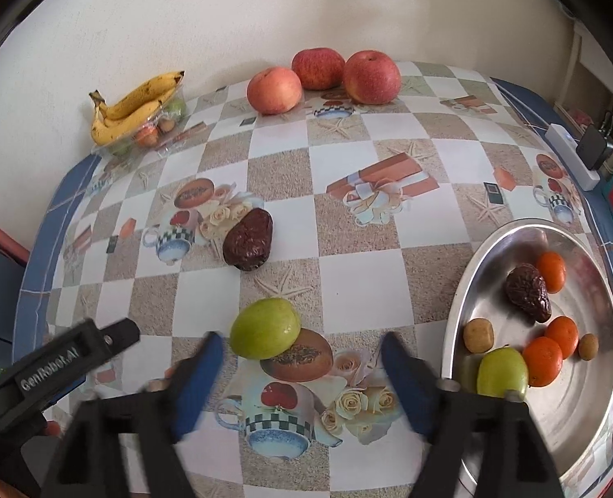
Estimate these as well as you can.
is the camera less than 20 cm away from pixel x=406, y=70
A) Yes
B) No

B)

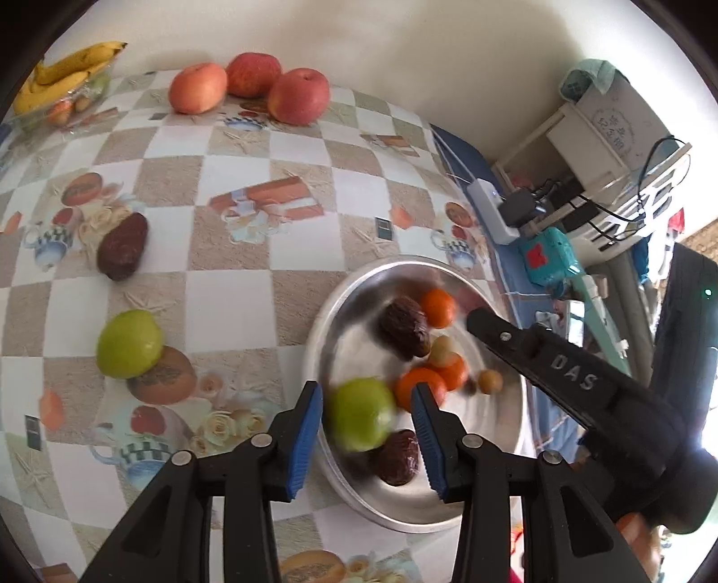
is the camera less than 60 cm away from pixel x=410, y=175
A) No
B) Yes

B)

